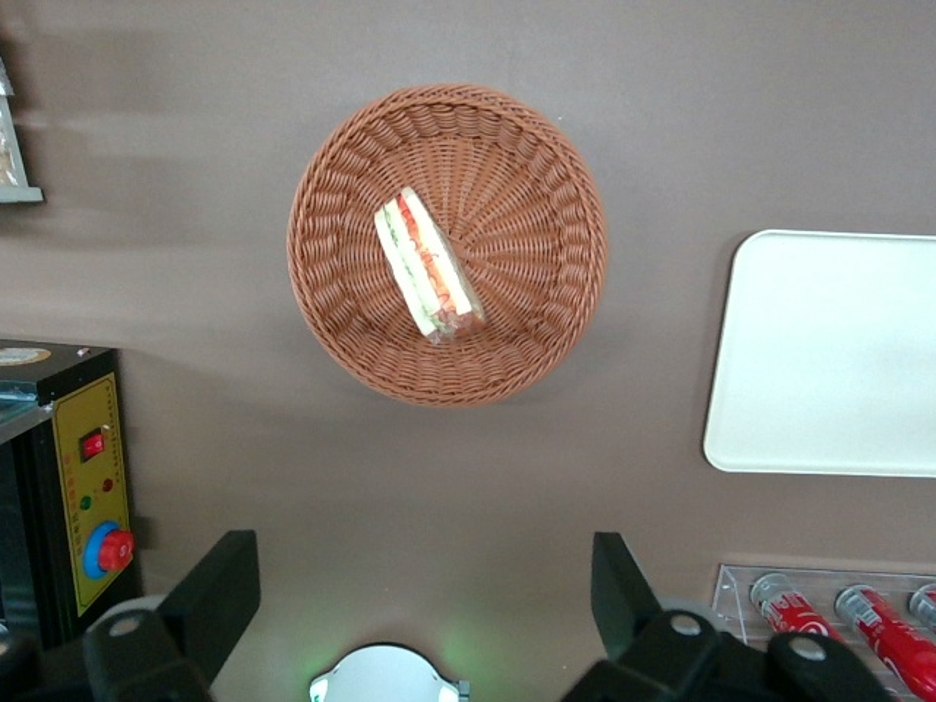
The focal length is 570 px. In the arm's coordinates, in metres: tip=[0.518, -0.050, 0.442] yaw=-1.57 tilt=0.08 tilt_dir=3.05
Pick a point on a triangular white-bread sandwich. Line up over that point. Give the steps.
Triangular white-bread sandwich: at (443, 303)
Going straight down, the gripper lands at: (457, 329)
Gap right in the image: about -0.011 m
Gap up in the image: about 0.021 m
Image right, in the arm's axes = (cos(yaw), sin(yaw)) = (cos(-1.57), sin(-1.57)) = (0.001, -1.000)
Image up, in the arm's axes = (-sin(yaw), cos(yaw)) = (1.000, 0.001)
Move = gap right * image right + gap up * image up = -0.011 * (0.001, -1.000) + 0.021 * (1.000, 0.001) = (0.021, 0.011) m
Goal = tip + move = (0.518, -0.050) + (0.021, 0.011) = (0.539, -0.039) m
Length of the move = sqrt(0.021^2 + 0.011^2) = 0.024 m
Already lined up (within 0.02 m)? 0.024 >= 0.02, so no
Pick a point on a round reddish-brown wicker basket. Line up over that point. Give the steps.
Round reddish-brown wicker basket: at (502, 182)
Going straight down, the gripper lands at: (457, 329)
Gap right in the image: about 0.042 m
Gap up in the image: about 0.123 m
Image right, in the arm's axes = (cos(yaw), sin(yaw)) = (cos(-1.57), sin(-1.57)) = (0.001, -1.000)
Image up, in the arm's axes = (-sin(yaw), cos(yaw)) = (1.000, 0.001)
Move = gap right * image right + gap up * image up = 0.042 * (0.001, -1.000) + 0.123 * (1.000, 0.001) = (0.123, -0.042) m
Goal = tip + move = (0.518, -0.050) + (0.123, -0.042) = (0.641, -0.092) m
Length of the move = sqrt(0.123^2 + (-0.042)^2) = 0.130 m
Already lined up (within 0.02 m)? 0.130 >= 0.02, so no
